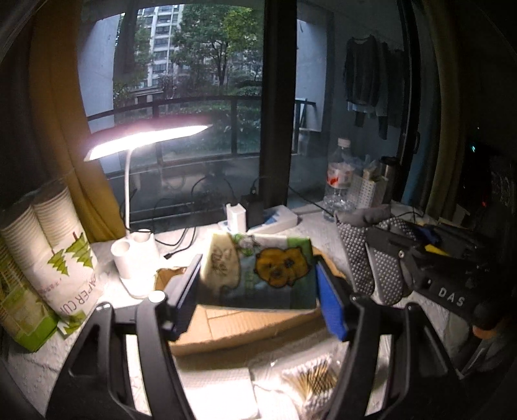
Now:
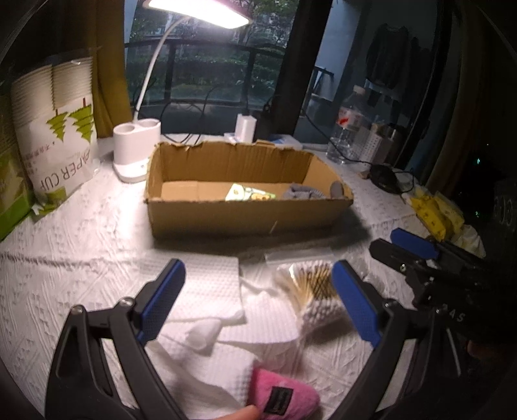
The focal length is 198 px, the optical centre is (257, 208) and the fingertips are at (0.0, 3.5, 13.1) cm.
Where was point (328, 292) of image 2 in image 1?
[325, 386]
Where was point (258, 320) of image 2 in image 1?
[269, 415]
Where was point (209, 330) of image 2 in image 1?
out of view
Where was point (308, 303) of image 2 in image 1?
[308, 397]
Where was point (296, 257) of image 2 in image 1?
[298, 358]
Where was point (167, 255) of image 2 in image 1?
[190, 375]
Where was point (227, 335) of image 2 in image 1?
out of view
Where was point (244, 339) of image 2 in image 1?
out of view
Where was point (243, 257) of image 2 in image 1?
[254, 362]
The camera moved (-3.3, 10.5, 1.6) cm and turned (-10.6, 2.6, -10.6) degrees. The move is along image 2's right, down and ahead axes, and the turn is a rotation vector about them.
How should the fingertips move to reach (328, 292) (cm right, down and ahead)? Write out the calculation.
In image 1: (325, 386)
Lens distortion: too large to triangulate
Depth by eye ≈ 17.2 cm
Right of the camera ≈ 6.9 cm
Down from the camera ≈ 8.2 cm
From the fingertips = (right, down, depth) - fingertips = (6.9, 8.2, 17.2) - (0.0, 3.5, 13.1) = (6.9, 4.7, 4.1) cm
Would closing now pinch that exact spot? no
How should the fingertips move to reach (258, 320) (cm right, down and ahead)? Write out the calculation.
In image 1: (269, 415)
Lens distortion: too large to triangulate
Depth by eye ≈ 14.9 cm
Right of the camera ≈ 0.1 cm
Down from the camera ≈ 9.5 cm
From the fingertips = (right, down, depth) - fingertips = (0.1, 9.5, 14.9) - (0.0, 3.5, 13.1) = (0.1, 6.0, 1.8) cm
Would closing now pinch that exact spot? no
